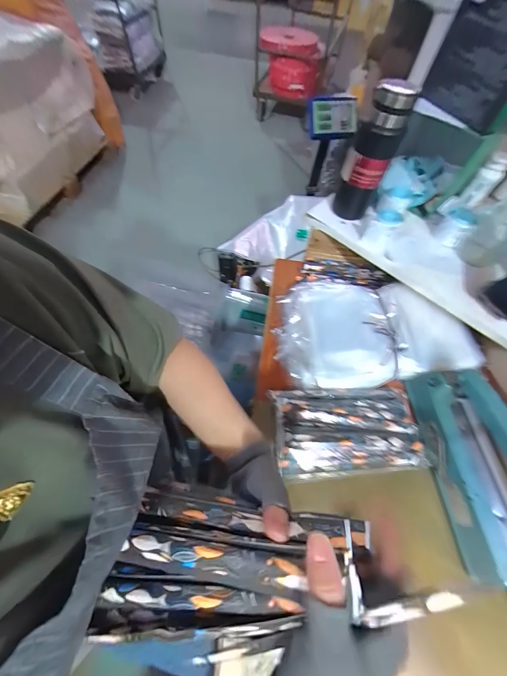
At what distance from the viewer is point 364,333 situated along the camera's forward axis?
494 mm

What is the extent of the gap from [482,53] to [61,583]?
0.801 meters

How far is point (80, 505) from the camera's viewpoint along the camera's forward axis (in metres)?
0.198

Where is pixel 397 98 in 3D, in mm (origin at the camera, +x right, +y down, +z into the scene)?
(225, -373, 392)

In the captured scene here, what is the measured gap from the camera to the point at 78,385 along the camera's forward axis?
187 millimetres

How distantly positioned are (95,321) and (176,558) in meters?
0.203

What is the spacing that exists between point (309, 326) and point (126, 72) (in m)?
2.501

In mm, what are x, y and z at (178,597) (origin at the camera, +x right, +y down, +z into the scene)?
(-57, 197, 192)

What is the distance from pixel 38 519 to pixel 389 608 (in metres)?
0.251

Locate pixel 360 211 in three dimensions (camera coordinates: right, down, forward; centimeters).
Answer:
(23.5, -27.7, 55.3)

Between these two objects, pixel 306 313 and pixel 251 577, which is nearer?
pixel 251 577

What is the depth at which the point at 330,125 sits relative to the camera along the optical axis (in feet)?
3.796

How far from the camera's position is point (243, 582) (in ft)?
0.607

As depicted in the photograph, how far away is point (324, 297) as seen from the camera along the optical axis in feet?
1.711

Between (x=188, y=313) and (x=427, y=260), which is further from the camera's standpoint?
(x=188, y=313)

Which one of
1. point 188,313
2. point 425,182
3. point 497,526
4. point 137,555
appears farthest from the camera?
point 188,313

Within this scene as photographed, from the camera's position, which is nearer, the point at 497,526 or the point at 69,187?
the point at 497,526

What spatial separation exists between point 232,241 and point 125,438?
0.785 metres

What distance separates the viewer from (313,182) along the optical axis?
4.744 ft

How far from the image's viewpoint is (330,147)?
4.558 ft

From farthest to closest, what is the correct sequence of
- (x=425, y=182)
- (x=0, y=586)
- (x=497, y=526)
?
(x=425, y=182) → (x=497, y=526) → (x=0, y=586)

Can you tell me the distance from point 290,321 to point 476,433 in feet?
1.200

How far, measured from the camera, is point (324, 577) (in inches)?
6.38
